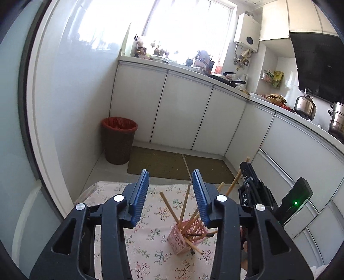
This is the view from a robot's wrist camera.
- farther object (the surface at (x=173, y=46) | the floral cloth located at (x=150, y=248)): The surface at (x=173, y=46).
- the small pink lattice holder located at (x=182, y=239) depth from viewpoint: 25.7 cm.
- which farther the surface at (x=123, y=143) vs the surface at (x=175, y=133): The surface at (x=175, y=133).
- the surface at (x=191, y=159) z distance from camera: 129.7 cm.
- estimated 3D distance, the floral cloth located at (x=150, y=248) to the surface at (x=178, y=67): 108.4 cm.
- depth of the surface at (x=253, y=103): 104.1 cm.
